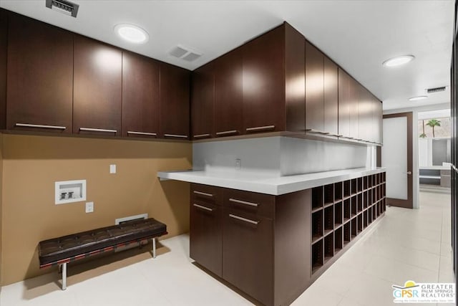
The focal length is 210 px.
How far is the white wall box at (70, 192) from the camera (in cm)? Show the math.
Edges: (54, 192), (86, 192)
Physical span ≈ 36.4 cm
Span in pixels = 86 − 54 = 32 px
Depth = focal length × physical span ÷ span in pixels = 210 × 36.4 ÷ 32 = 238.9 cm
